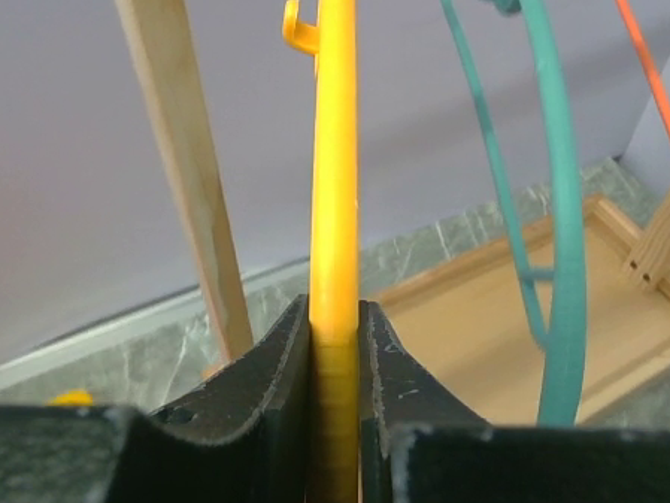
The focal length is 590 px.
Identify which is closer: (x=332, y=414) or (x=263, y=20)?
(x=332, y=414)

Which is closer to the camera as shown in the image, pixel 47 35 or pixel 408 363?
pixel 408 363

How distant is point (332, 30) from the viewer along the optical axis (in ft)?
0.508

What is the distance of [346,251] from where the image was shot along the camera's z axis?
12.6 centimetres

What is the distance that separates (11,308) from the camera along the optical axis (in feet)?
2.134

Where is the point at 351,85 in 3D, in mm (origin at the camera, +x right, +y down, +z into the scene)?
(4, -42, 146)

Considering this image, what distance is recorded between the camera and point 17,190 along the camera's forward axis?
55.1 centimetres

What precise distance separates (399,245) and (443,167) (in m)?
0.120

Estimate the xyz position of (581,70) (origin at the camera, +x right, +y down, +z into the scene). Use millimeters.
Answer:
(322, -236, 741)

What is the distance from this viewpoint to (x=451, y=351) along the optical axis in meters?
0.680

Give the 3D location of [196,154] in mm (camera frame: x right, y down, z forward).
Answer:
(-56, -39, 237)

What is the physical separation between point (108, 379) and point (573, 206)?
1.960ft

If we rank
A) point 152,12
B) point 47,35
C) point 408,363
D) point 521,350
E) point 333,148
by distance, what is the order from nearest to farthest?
1. point 408,363
2. point 333,148
3. point 152,12
4. point 47,35
5. point 521,350

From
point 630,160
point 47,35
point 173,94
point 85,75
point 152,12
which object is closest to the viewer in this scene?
point 152,12

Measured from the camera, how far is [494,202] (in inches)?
33.24

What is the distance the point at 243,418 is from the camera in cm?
7.6

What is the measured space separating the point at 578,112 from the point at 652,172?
0.609 ft

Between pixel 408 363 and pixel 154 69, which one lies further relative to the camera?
pixel 154 69

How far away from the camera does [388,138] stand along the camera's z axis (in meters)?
0.693

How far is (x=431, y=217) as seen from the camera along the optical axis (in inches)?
32.41

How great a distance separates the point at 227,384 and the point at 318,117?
7.5 centimetres

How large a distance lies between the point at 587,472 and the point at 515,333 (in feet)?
2.292

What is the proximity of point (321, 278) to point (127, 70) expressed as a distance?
0.461 meters
